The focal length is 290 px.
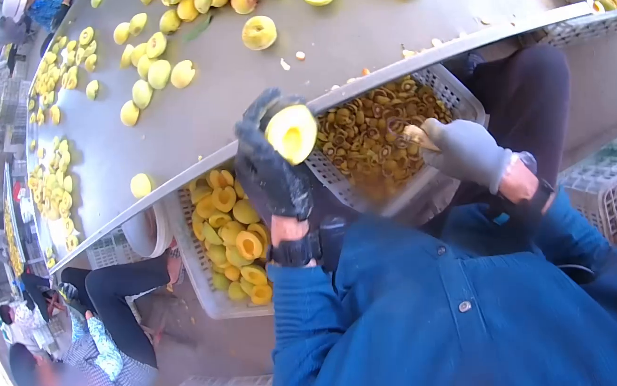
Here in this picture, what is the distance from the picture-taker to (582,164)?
1.842 feet

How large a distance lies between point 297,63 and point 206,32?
25.0 centimetres

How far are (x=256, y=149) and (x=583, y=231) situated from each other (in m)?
0.384

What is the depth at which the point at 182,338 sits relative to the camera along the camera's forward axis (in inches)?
47.03

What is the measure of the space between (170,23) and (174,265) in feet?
3.037

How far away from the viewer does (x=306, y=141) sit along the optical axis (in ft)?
1.115

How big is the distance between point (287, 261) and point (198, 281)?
58.2 cm

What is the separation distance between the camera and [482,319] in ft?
0.681

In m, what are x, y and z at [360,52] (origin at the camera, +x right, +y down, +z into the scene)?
(0.077, -0.226, 0.424)

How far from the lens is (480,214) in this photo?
370 millimetres

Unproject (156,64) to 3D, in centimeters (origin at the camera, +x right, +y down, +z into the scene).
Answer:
(-37.4, -28.1, 56.3)

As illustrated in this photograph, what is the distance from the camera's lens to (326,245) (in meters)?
0.361

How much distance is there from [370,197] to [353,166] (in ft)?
0.319

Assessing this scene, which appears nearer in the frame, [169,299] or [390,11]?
[390,11]

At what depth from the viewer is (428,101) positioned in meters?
0.655

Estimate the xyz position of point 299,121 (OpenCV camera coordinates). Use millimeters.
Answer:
(-12, -80, 321)

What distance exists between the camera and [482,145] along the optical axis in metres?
0.299

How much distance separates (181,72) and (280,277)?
1.537ft

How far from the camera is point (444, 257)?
0.342 m
